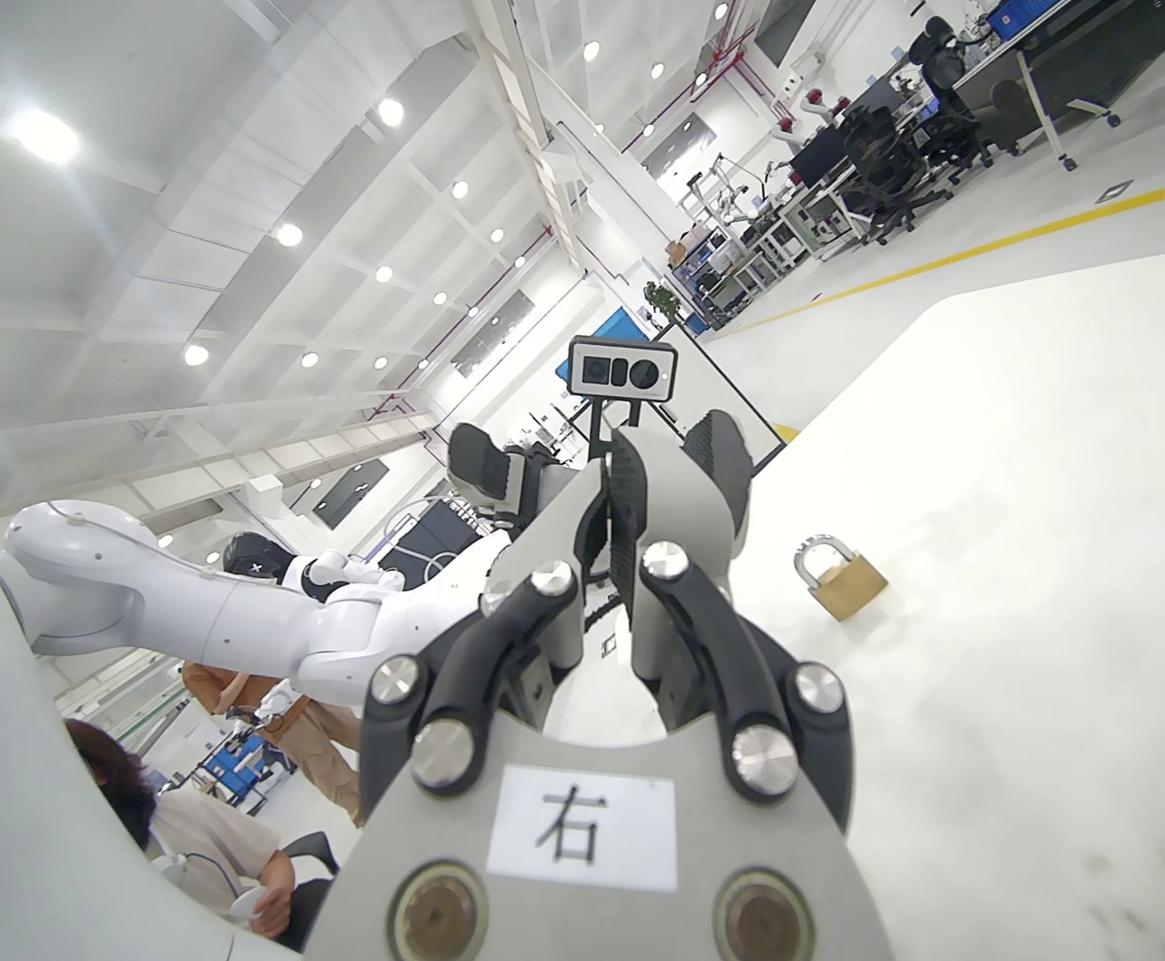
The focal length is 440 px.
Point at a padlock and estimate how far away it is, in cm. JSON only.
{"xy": [851, 581], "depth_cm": 29.6}
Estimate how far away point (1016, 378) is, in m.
0.338
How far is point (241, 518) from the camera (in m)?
5.063
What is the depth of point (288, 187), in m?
3.078
